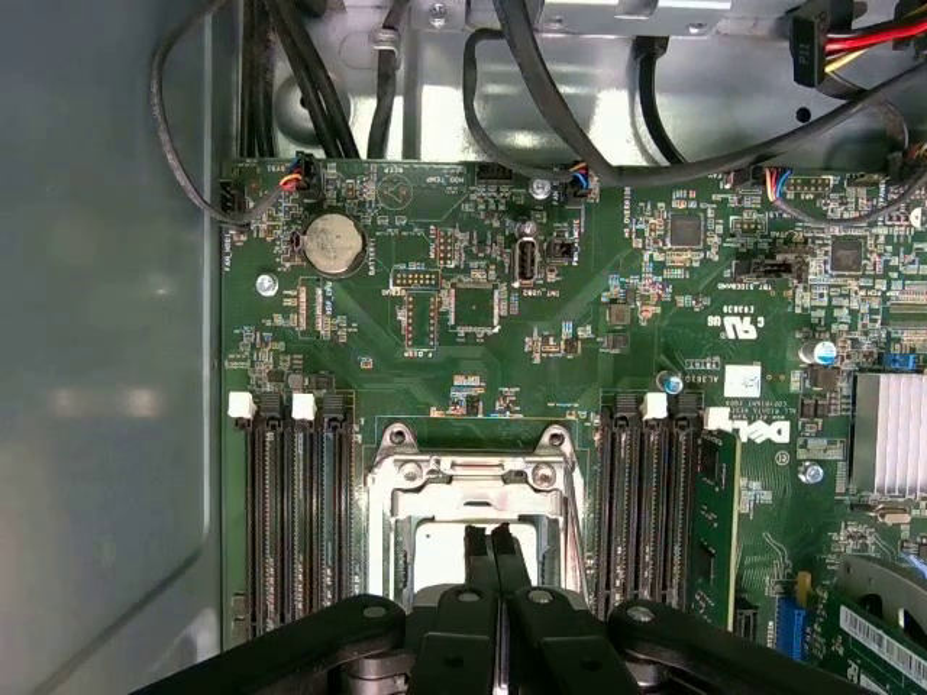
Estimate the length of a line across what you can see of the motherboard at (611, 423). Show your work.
True span ≈ 23.6 cm
Edge pixels: (223, 406), (916, 437)
Span in pixels = √((916 − 223)² + (437 − 406)²) = 694 px
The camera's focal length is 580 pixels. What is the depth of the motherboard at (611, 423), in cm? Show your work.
Distance = focal length × true span / span in pixels = 580 × 23.6 / 694 = 19.7 cm
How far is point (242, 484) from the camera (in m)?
0.205
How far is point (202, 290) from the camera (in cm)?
19.4
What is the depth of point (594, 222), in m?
0.203
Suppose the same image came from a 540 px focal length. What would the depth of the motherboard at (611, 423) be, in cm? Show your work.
Distance = focal length × true span / span in pixels = 540 × 23.6 / 694 = 18.4 cm
